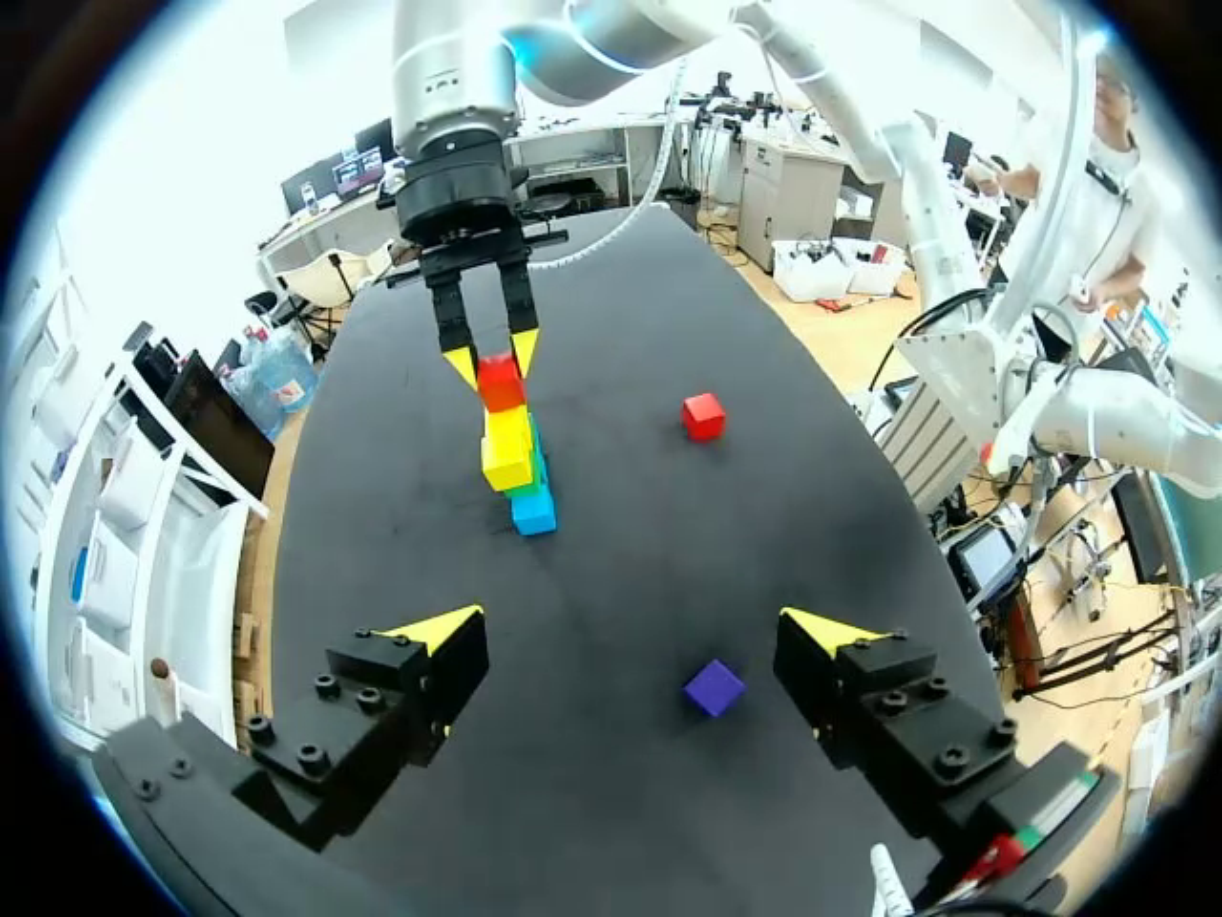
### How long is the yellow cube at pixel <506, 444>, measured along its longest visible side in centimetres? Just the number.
6.0

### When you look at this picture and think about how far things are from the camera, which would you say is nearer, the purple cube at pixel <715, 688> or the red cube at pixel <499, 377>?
purple cube

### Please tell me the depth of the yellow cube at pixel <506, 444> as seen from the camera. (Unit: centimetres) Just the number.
28.0

